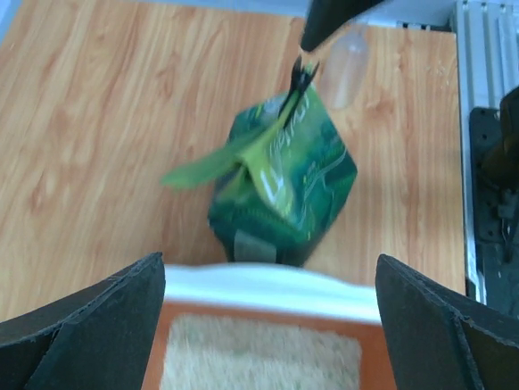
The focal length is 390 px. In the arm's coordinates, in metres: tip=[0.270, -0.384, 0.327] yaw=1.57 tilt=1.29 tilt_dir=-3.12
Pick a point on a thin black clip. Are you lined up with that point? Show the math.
Thin black clip: pixel (300, 80)
Going straight down, the gripper lands at: (284, 338)
Error right in the picture ≈ 0.019 m
Error up in the picture ≈ 0.209 m
Picture right, in the arm's axes = (cos(yaw), sin(yaw)) = (cos(1.57), sin(1.57)) = (0.001, 1.000)
Picture up, in the arm's axes = (-sin(yaw), cos(yaw)) = (-1.000, 0.001)
Move = error right × picture right + error up × picture up = 0.019 × (0.001, 1.000) + 0.209 × (-1.000, 0.001) = (-0.209, 0.019) m
Target = tip + move = (0.270, -0.384) + (-0.209, 0.019) = (0.061, -0.365) m
Length of the move = √((-0.209)² + 0.019²) = 0.210 m
Lined up (within 0.02 m)? 0.210 ≥ 0.02, so no
